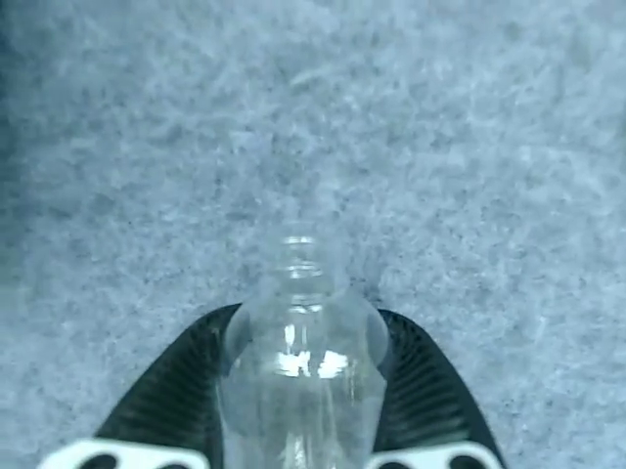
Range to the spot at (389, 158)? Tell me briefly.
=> Close to 10.7 cm.
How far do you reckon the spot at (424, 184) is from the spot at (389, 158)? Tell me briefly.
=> About 1.1 cm apart.
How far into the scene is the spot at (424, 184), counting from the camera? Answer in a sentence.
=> That's 10.9 cm.
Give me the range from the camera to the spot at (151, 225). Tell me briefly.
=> 11.3 cm.
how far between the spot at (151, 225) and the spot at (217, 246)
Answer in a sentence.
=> It comes to 1.7 cm.
